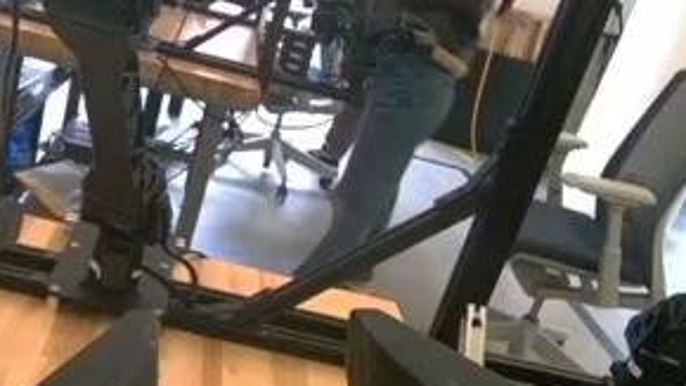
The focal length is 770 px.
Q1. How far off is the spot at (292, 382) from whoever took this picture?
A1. ~787 mm

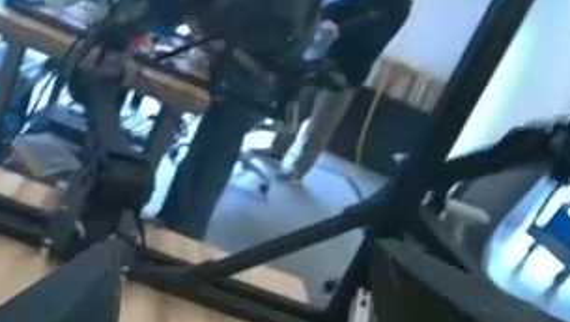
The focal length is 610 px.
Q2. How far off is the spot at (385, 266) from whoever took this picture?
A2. ~103 mm

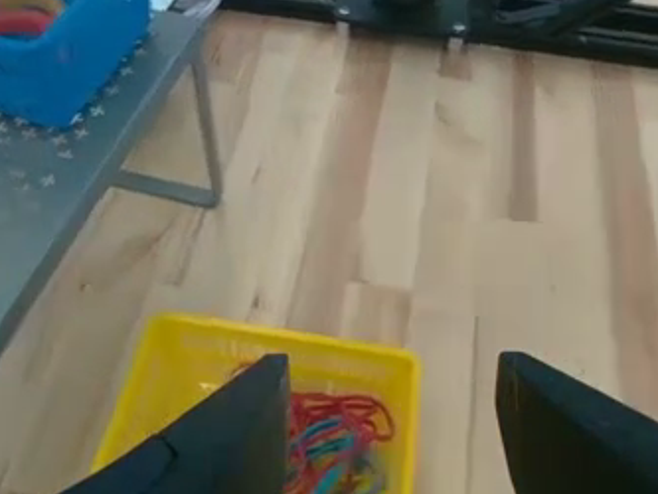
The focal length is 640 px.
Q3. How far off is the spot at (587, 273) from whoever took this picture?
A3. ~457 mm

